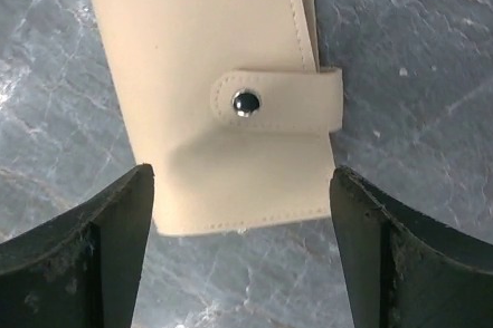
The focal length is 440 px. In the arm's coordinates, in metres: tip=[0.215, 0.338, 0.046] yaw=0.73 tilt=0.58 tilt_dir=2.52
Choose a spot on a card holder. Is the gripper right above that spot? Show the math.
Card holder: pixel (231, 109)
Spot straight below the gripper: (246, 155)
Gap right in the picture ≈ -0.004 m
Gap up in the picture ≈ 0.020 m
Picture right, in the arm's axes = (cos(yaw), sin(yaw)) = (cos(0.73), sin(0.73)) = (0.745, 0.667)
Picture up, in the arm's axes = (-sin(yaw), cos(yaw)) = (-0.667, 0.745)
Move = gap right × picture right + gap up × picture up = -0.004 × (0.745, 0.667) + 0.020 × (-0.667, 0.745) = (-0.016, 0.012) m
Goal = tip + move = (0.215, 0.338) + (-0.016, 0.012) = (0.199, 0.350) m
Length of the move = √((-0.016)² + 0.012²) = 0.02000 m
Lined up (within 0.02 m)? 0.02000 ≥ 0.02, so no
